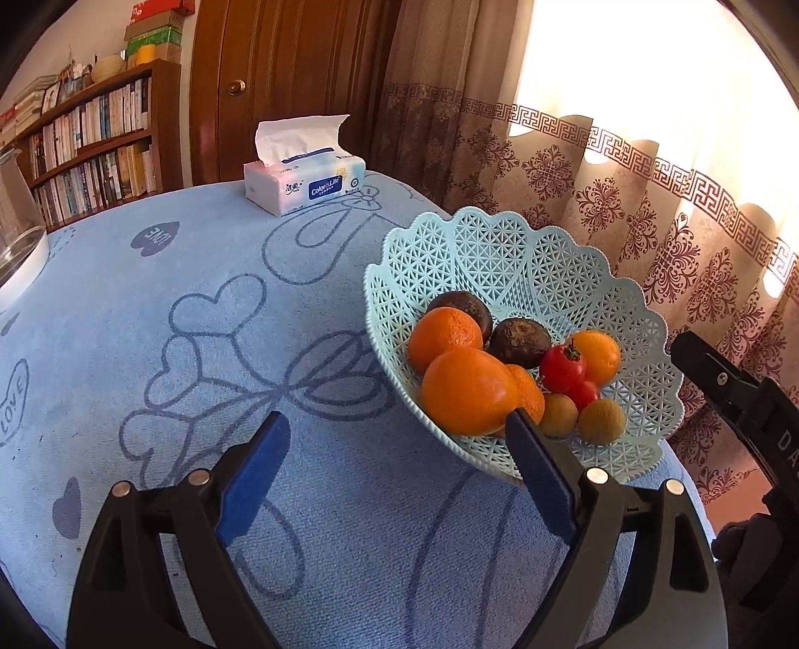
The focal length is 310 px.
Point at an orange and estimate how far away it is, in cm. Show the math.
Pixel: (442, 330)
Opposite edges: (407, 350), (475, 321)
Span in the image = √((475 − 407)² + (350 − 321)²) = 74 px
Physical span ≈ 3.7 cm
Depth = focal length × physical span / span in the image = 310 × 3.7 / 74 = 15.5 cm
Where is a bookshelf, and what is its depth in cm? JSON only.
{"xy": [165, 161], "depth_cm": 74.8}
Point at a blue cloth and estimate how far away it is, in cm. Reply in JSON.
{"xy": [176, 316], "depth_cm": 17.5}
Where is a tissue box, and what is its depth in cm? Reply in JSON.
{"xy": [309, 178], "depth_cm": 29.6}
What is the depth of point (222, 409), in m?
0.139
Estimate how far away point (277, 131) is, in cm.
26.8
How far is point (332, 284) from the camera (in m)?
0.225
